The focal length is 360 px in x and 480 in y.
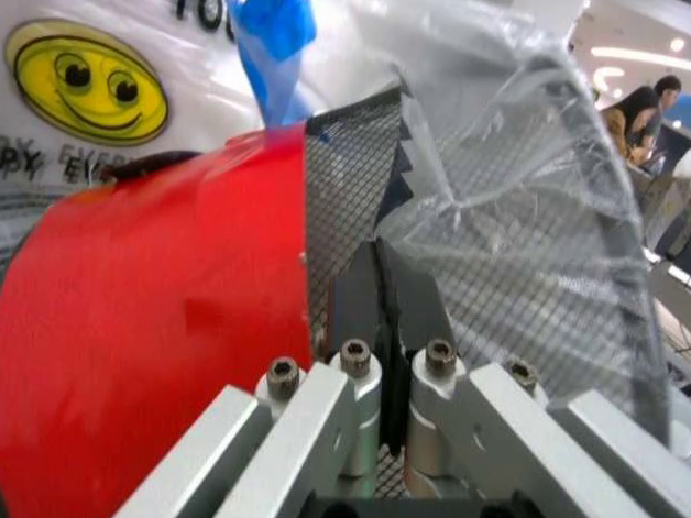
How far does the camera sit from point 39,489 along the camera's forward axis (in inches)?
5.76

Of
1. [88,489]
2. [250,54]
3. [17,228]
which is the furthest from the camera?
[17,228]

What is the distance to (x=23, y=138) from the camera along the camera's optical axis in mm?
286

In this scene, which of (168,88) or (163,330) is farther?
(168,88)

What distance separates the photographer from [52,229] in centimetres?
17.8

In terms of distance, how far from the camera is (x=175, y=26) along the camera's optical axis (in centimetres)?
32.7

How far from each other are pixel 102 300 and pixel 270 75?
0.401 ft

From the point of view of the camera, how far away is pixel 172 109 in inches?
13.89

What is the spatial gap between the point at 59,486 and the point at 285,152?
0.143m

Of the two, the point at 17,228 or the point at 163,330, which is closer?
the point at 163,330

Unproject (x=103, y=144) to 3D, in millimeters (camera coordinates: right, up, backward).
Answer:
(-221, 78, -325)

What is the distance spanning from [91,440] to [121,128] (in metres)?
0.256

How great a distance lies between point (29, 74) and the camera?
274 mm

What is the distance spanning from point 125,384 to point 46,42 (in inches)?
9.87

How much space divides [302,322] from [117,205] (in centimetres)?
11.7

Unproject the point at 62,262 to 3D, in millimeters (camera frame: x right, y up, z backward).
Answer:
(-133, -1, -167)

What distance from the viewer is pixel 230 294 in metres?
0.146

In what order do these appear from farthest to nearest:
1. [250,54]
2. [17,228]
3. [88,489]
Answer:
[17,228] > [250,54] > [88,489]

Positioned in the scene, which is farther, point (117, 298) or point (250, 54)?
point (250, 54)

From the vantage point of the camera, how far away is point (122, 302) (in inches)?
6.06

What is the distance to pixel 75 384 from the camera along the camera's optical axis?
149 mm

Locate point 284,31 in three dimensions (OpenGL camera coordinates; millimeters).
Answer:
(-32, 91, -191)

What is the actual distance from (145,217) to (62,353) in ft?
0.184
